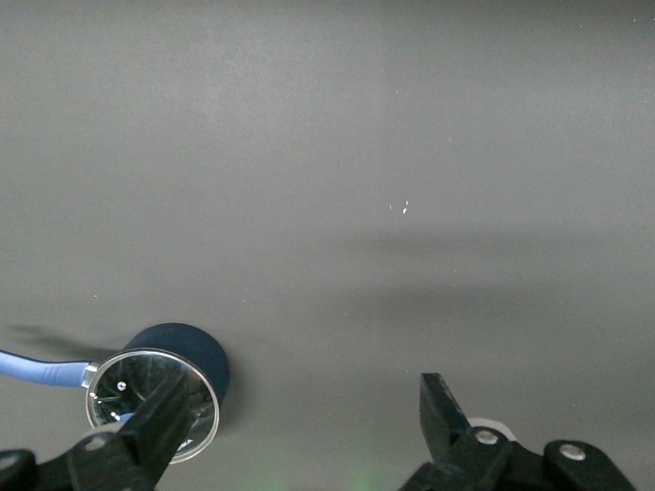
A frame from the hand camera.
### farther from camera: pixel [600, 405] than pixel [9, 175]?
Yes

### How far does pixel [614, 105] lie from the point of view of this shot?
Approximately 0.484m.

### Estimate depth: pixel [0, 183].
Somewhere near 0.513m.

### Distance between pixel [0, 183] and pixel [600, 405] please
Straight line: 0.908m.

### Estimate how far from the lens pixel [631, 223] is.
I'd estimate 0.524m.

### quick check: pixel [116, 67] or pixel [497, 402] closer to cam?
I'd say pixel [116, 67].

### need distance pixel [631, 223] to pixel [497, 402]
Somewhere around 0.315m.

